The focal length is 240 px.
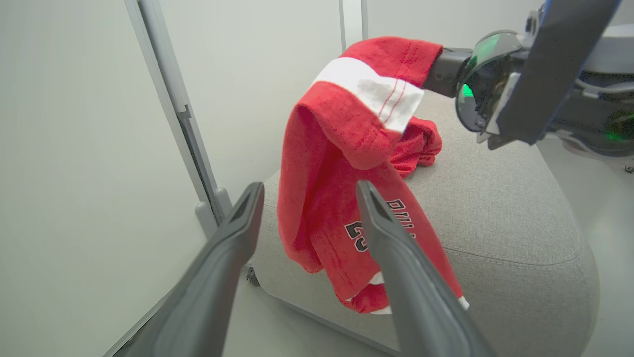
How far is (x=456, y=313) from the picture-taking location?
5.3 cm

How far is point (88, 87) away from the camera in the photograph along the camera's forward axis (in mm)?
430

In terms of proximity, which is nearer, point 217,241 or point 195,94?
point 217,241

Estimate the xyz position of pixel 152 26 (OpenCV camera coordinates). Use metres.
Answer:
(-0.370, -0.324, 0.520)

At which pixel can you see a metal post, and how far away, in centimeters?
(173, 109), 58.7 centimeters

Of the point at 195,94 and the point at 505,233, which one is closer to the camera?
the point at 505,233

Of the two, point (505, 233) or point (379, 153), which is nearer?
point (379, 153)

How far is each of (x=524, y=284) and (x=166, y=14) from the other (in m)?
0.814

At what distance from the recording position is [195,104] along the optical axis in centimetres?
63.5

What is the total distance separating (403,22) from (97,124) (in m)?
1.191

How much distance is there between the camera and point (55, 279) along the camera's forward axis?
40.5 cm

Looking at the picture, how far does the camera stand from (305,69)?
3.610 feet

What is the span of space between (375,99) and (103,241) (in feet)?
1.994

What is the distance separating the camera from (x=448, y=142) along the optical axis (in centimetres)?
49.6

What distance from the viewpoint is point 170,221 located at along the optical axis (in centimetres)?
60.3

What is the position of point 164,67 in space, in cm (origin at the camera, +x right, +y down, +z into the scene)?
(-36.2, -24.5, 55.8)

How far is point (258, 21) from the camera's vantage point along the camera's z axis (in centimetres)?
80.0

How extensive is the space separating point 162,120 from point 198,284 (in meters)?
0.623
